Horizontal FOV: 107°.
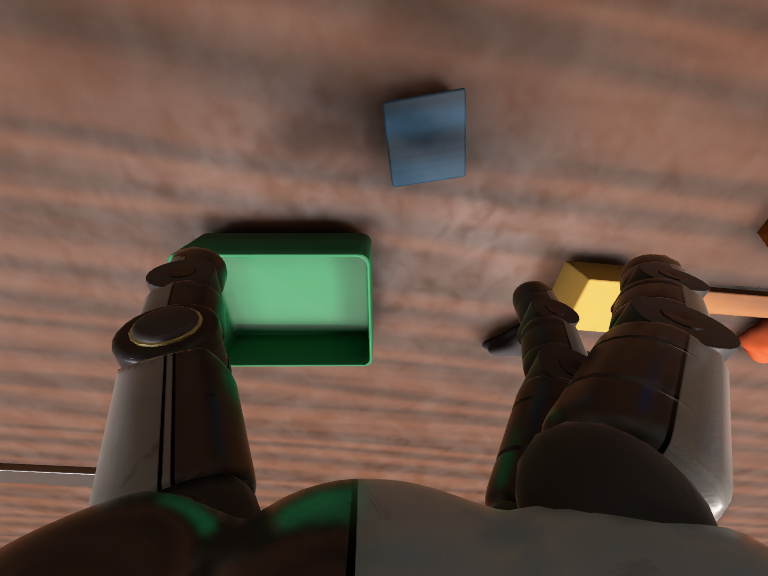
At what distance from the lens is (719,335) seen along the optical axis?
0.236 feet

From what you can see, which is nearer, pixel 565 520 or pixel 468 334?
pixel 565 520

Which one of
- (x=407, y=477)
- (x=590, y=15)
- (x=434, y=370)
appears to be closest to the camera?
(x=590, y=15)

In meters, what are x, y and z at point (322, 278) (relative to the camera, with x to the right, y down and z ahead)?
(-0.066, -0.010, 0.305)

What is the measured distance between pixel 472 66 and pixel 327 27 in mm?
110

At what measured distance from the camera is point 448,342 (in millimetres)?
356

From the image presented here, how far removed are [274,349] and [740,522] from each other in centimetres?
108.3

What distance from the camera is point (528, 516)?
1.44 inches

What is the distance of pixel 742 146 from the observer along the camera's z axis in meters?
0.244

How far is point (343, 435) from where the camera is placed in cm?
45.7

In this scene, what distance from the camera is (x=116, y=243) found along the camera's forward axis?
28.6 centimetres

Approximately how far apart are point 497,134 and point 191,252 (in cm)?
24.2

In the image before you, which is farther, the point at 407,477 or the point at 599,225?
the point at 407,477

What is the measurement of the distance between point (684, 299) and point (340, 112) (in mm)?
240

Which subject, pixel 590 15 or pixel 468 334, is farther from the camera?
pixel 468 334

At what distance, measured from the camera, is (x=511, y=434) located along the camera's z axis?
0.271ft

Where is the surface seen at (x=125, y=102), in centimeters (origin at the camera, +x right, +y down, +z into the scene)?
(-20.5, -14.7, 22.5)

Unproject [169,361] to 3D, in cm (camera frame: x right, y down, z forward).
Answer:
(-6.0, 2.1, 7.9)

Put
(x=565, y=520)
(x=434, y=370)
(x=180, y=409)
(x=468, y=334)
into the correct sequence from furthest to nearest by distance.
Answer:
(x=434, y=370) → (x=468, y=334) → (x=180, y=409) → (x=565, y=520)

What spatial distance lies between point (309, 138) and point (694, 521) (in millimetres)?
275

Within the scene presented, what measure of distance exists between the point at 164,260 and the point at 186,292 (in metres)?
0.242

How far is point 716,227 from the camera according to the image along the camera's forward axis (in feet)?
0.923

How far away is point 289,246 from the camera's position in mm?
247
